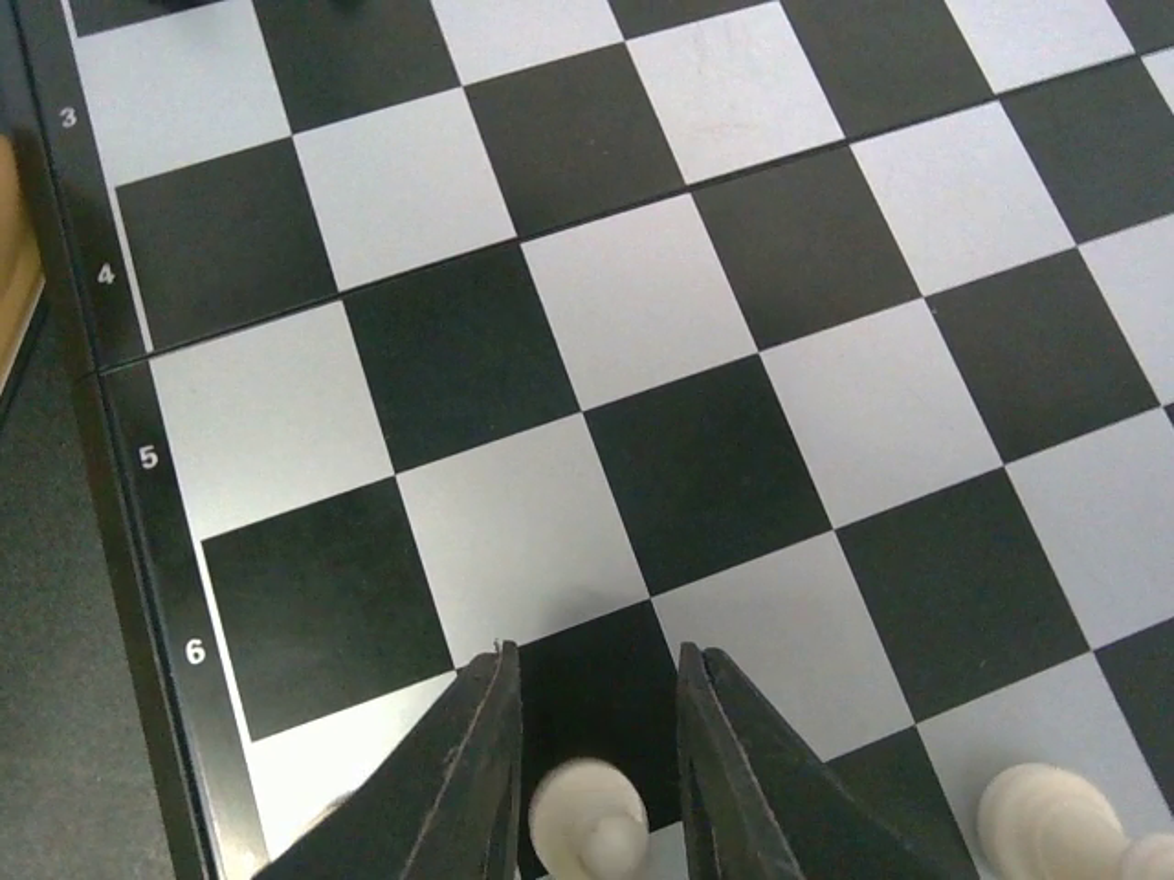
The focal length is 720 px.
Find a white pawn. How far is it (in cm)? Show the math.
Pixel: (589, 816)
Endpoints: (529, 819), (646, 819)
Apparent size = 646 - 529 = 117 px
Actual size: about 1.6 cm
Distance from the camera = focal length * actual size / apparent size = 720 * 1.6 / 117 = 9.8 cm
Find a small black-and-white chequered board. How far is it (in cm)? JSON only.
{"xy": [593, 330], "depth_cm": 12.0}
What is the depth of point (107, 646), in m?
0.121
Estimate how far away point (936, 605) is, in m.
0.113
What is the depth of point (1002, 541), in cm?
11.5
